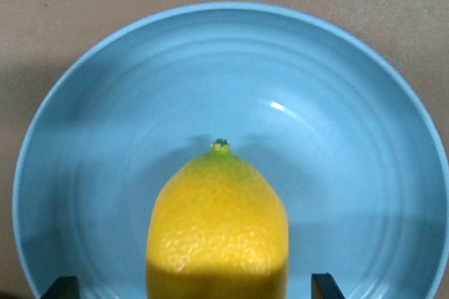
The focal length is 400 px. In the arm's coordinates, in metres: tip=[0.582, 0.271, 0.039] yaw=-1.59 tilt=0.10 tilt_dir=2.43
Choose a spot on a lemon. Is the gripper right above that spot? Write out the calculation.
Lemon: at (217, 251)
Going straight down, the gripper lands at: (196, 280)
Gap right in the picture ≈ 0.011 m
Gap up in the picture ≈ 0.021 m
Picture right, in the arm's axes = (cos(yaw), sin(yaw)) = (cos(-1.59), sin(-1.59)) = (-0.019, -1.000)
Picture up, in the arm's axes = (-sin(yaw), cos(yaw)) = (1.000, -0.019)
Move = gap right × picture right + gap up × picture up = 0.011 × (-0.019, -1.000) + 0.021 × (1.000, -0.019) = (0.021, -0.011) m
New position = tip + move = (0.582, 0.271) + (0.021, -0.011) = (0.603, 0.260) m
Length of the move = √(0.021² + (-0.011)²) = 0.024 m
Lined up (within 0.02 m)? 0.024 ≥ 0.02, so no
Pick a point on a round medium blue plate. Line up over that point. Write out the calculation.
Round medium blue plate: at (352, 146)
Going straight down, the gripper lands at: (196, 280)
Gap right in the picture ≈ 0.071 m
Gap up in the picture ≈ 0.049 m
Picture right, in the arm's axes = (cos(yaw), sin(yaw)) = (cos(-1.59), sin(-1.59)) = (-0.019, -1.000)
Picture up, in the arm's axes = (-sin(yaw), cos(yaw)) = (1.000, -0.019)
Move = gap right × picture right + gap up × picture up = 0.071 × (-0.019, -1.000) + 0.049 × (1.000, -0.019) = (0.048, -0.072) m
New position = tip + move = (0.582, 0.271) + (0.048, -0.072) = (0.630, 0.199) m
Length of the move = √(0.048² + (-0.072)²) = 0.087 m
Lined up before the move (within 0.02 m)? 0.087 ≥ 0.02, so no
